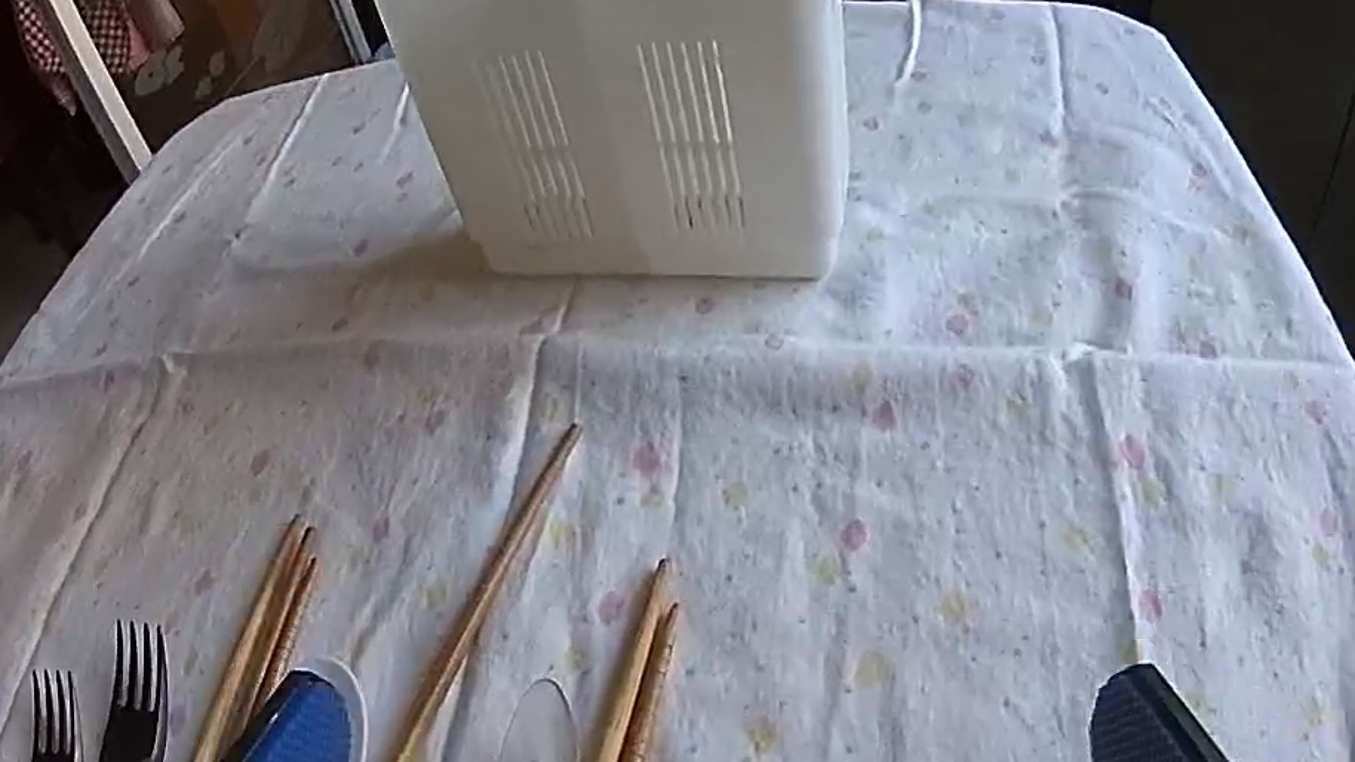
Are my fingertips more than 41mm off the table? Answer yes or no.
yes

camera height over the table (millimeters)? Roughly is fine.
~215mm

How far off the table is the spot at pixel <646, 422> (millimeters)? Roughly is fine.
~0mm

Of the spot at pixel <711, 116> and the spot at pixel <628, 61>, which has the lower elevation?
the spot at pixel <711, 116>

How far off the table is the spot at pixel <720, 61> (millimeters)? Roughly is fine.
~89mm

